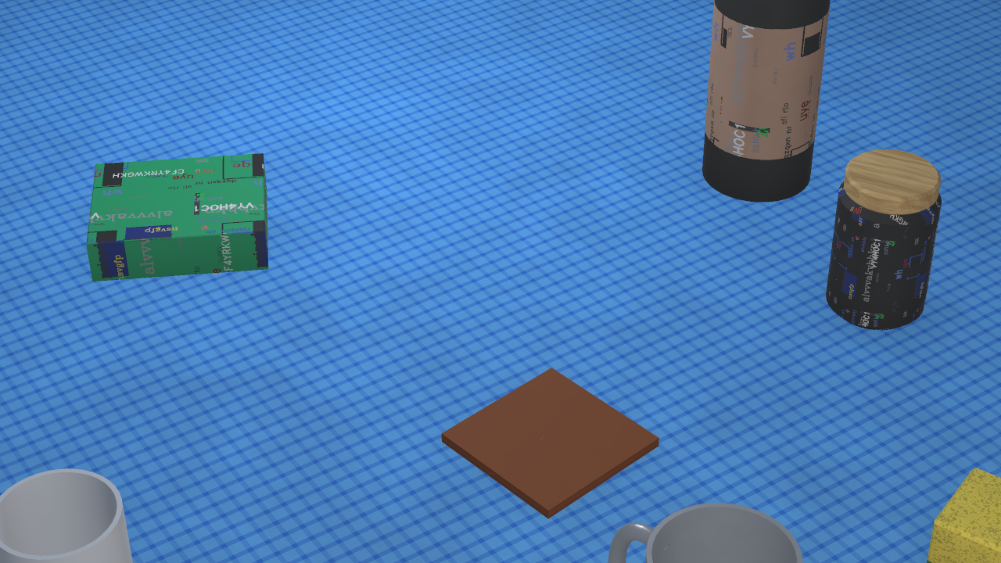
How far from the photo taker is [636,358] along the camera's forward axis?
1.297 m

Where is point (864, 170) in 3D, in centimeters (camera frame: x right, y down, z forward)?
(25.5, -7.8, 128.1)

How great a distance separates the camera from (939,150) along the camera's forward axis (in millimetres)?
1520

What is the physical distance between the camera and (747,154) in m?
1.435

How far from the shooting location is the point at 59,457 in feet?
3.984

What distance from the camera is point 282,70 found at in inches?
64.34

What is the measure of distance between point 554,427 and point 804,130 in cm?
36.2

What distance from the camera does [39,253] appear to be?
1.405m

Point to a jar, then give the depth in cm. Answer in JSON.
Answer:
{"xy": [884, 239], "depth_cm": 126.9}

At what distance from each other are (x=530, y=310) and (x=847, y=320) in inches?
9.05

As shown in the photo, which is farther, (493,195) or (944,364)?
(493,195)

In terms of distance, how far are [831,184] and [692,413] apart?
0.318 m

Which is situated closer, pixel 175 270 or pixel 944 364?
pixel 944 364

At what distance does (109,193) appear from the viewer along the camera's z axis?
1.408m

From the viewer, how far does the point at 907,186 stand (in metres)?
1.264

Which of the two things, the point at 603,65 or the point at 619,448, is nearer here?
the point at 619,448

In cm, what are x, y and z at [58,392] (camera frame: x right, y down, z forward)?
(-30.7, 7.7, 126.8)

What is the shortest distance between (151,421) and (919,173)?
1.832 feet
